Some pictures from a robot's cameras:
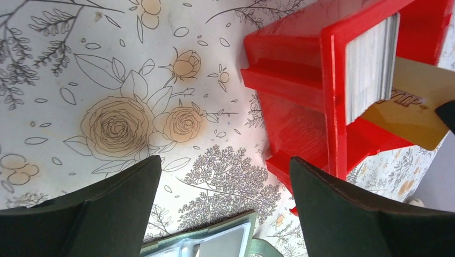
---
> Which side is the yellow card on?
Right
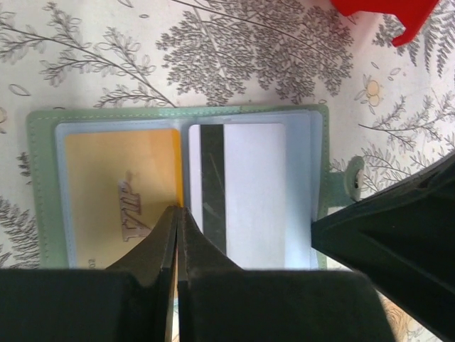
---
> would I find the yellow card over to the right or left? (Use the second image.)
Left
